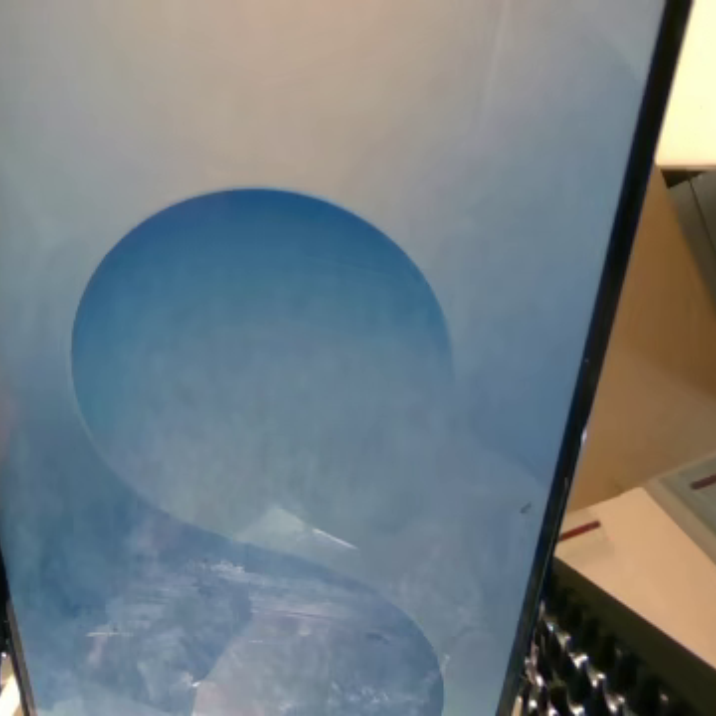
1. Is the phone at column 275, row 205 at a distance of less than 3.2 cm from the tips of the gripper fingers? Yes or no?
No
